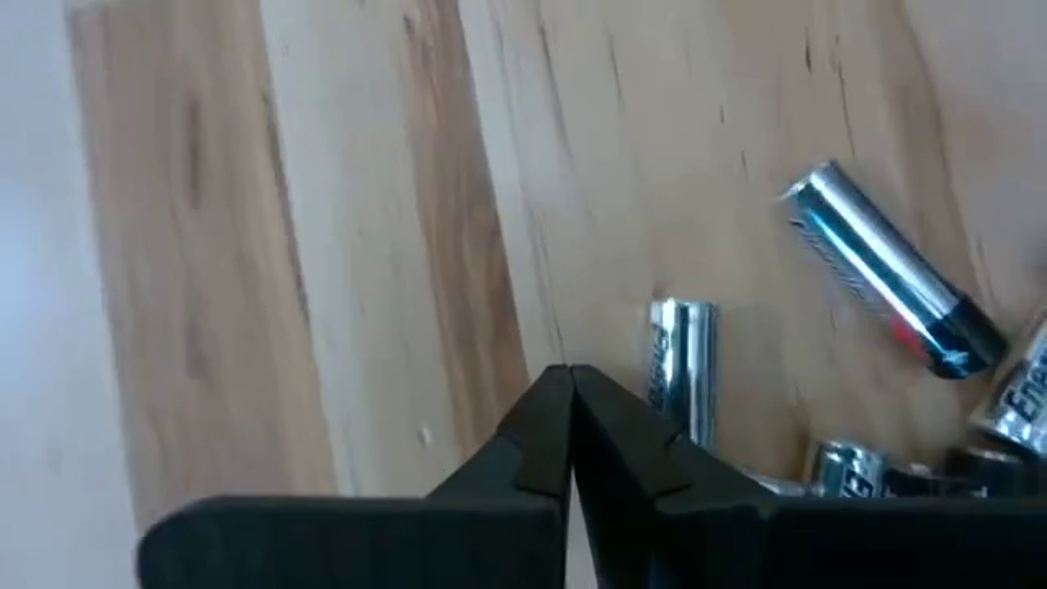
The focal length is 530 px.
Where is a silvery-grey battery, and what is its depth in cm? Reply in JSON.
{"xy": [939, 324], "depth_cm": 9.8}
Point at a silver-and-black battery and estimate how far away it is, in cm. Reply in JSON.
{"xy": [844, 468], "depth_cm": 10.0}
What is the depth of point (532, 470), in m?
0.064
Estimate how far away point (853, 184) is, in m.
0.103
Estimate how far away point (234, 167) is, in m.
0.113
